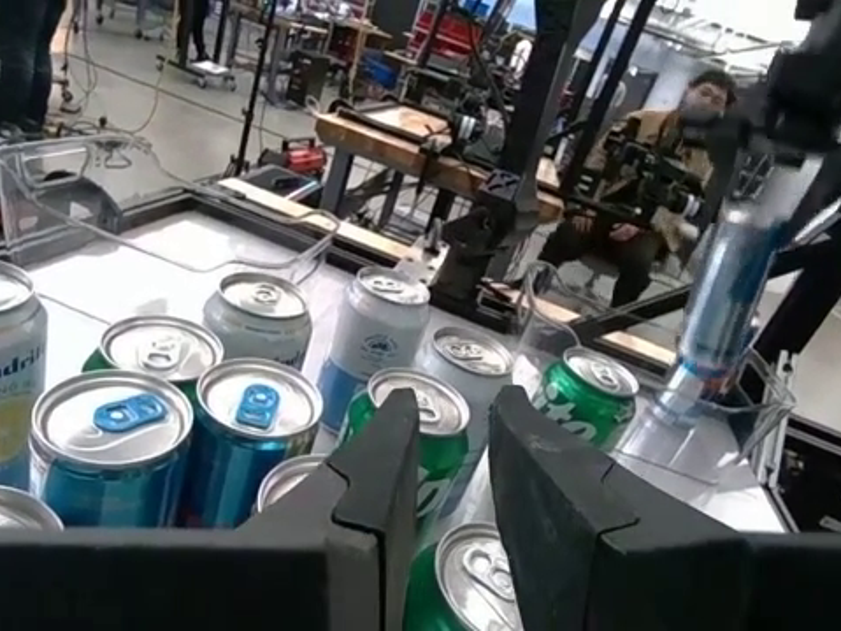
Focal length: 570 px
Query: Should the hand be moved left or right to match up with the silver-topped can at pixel [255, 308]?
a. right
b. left
Result: b.
Query: Horizontal alignment with the silver-and-blue can at pixel [111, 417] requires moving which way, left or right?
a. left
b. right
Result: a.
Query: How far is the silver-topped can at pixel [255, 308] in front of your fingers, counting only the gripper's forward direction?
a. 0.214m
b. 0.142m
Result: a.
Query: Distance between end-effector fingertips and the green Sprite can at pixel [443, 408]?
a. 0.191m
b. 0.294m
Result: a.
Query: How far should I advance the hand so its fingertips are level with the silver-and-blue can at pixel [111, 417]?
a. 0.085m
b. 0.238m
c. 0.400m
d. 0.142m
Result: a.
